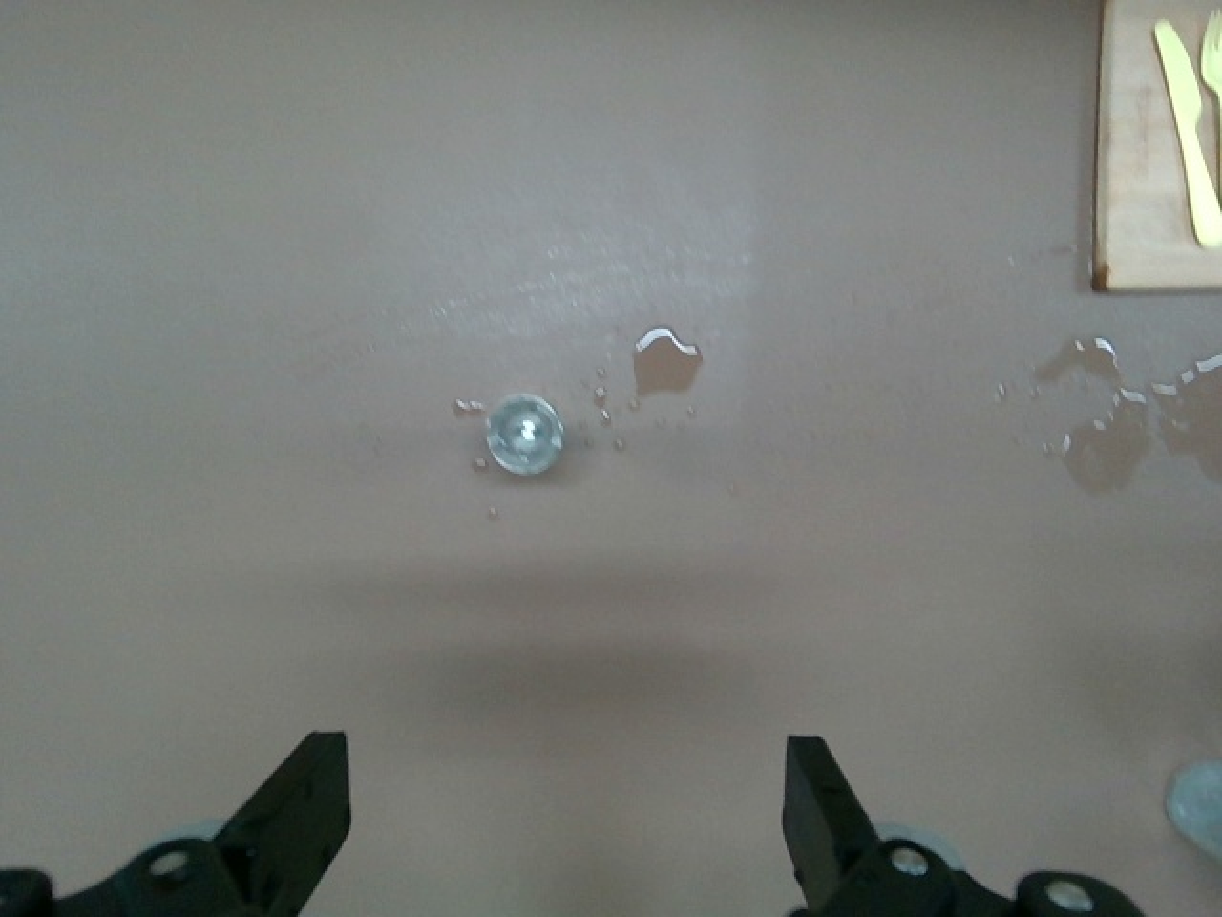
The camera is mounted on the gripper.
breadth of the smaller puddle at column 665, row 356: 5 centimeters
d(the shiny silver jigger cup at column 522, row 434, the smaller puddle at column 665, row 356): 13 centimeters
width across the shiny silver jigger cup at column 522, row 434: 6 centimeters
